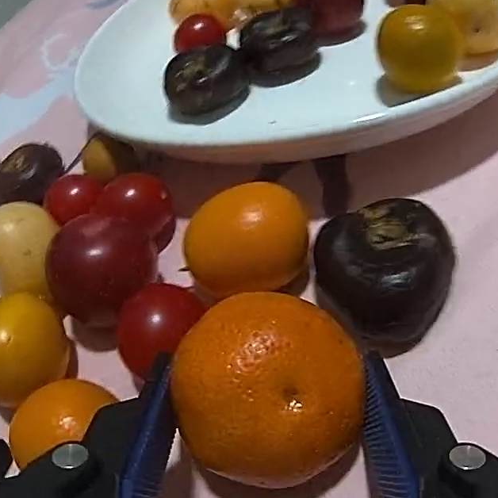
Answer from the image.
Along the image's vertical axis, the white plate near 292,109 is displaced from the larger orange near 266,374 in this direction: up.
In terms of distance from the viewer, the larger orange near 266,374 is, compared with the white plate near 292,109, closer.
